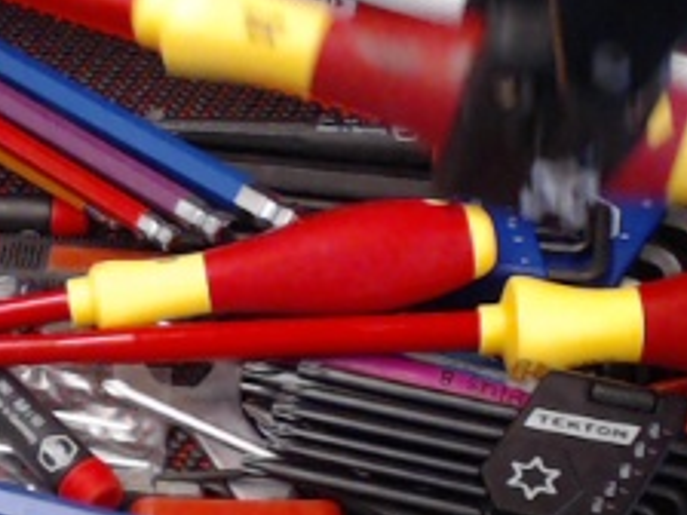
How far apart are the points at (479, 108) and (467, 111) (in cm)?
0.4
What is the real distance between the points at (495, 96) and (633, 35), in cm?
2.9
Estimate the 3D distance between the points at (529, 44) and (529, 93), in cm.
0.9
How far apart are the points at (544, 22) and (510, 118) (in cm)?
1.7
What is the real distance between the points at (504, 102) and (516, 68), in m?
0.008
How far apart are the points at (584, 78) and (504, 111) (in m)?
0.03
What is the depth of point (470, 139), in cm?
30.4
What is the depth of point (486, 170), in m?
0.32
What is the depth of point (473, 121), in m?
0.30
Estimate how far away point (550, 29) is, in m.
0.29
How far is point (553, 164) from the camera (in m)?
0.28
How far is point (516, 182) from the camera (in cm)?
32.4
